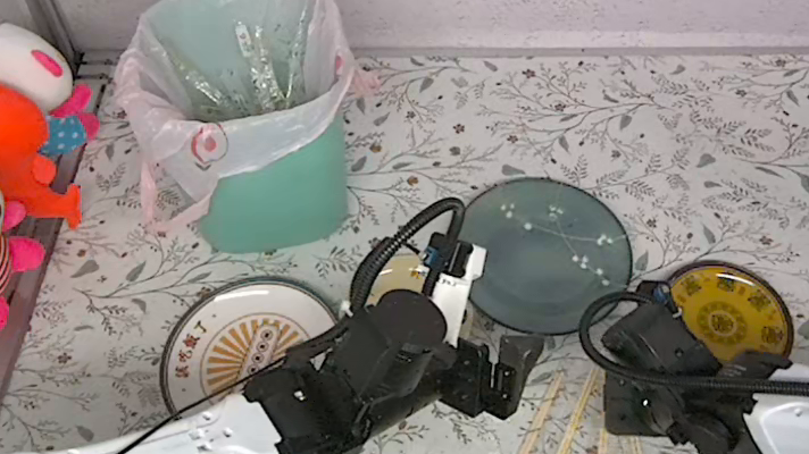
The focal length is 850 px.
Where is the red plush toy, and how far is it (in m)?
(1, 124), 0.883 m
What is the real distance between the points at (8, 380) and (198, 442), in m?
0.516
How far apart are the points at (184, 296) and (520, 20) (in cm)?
61.0
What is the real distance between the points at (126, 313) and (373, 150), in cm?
36.4
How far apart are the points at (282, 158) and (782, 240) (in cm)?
62.4
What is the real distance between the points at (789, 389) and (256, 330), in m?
0.573
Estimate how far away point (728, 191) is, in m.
1.087
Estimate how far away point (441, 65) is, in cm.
123.2
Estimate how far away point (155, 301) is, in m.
0.988
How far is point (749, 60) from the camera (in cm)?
124.4
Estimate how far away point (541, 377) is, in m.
0.926
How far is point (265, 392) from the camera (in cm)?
60.5
